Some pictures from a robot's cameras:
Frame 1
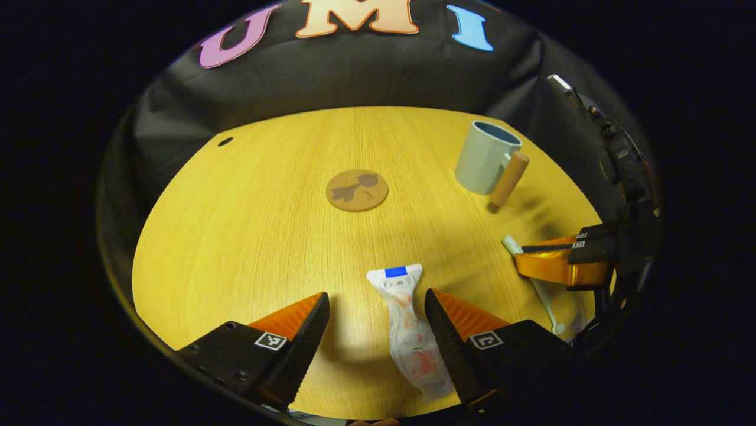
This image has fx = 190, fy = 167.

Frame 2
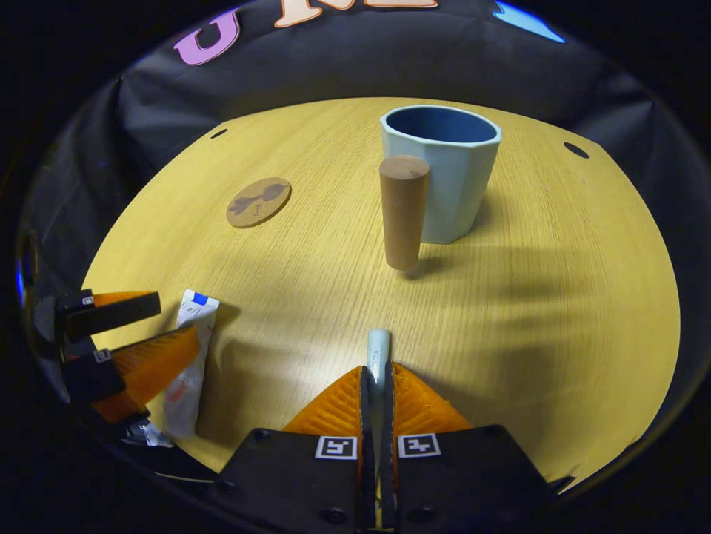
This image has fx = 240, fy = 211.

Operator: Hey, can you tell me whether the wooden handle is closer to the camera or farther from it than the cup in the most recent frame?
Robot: Closer.
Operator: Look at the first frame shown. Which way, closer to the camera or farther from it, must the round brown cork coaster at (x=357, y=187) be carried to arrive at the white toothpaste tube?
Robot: Closer.
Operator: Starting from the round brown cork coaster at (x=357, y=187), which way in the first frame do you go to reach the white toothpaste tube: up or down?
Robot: Down.
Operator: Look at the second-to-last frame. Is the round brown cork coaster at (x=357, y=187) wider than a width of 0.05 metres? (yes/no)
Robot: Yes.
